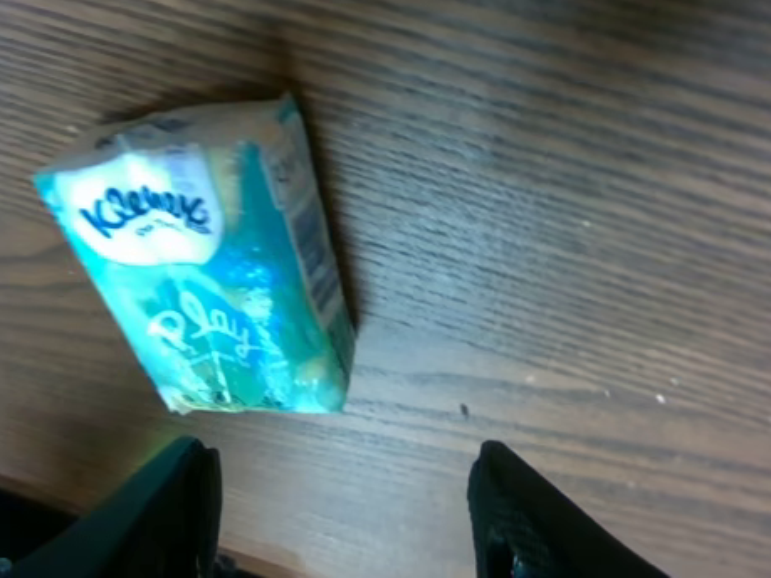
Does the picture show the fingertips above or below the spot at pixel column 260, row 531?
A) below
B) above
B
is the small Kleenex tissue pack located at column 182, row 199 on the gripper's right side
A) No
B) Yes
A
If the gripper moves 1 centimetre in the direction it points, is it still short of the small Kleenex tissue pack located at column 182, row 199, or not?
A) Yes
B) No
A
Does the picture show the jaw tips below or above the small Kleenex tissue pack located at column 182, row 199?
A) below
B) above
A
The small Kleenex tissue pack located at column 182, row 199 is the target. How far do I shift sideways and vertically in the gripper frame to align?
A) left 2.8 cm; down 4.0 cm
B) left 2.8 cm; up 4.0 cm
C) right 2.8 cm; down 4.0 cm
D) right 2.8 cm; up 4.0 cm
B
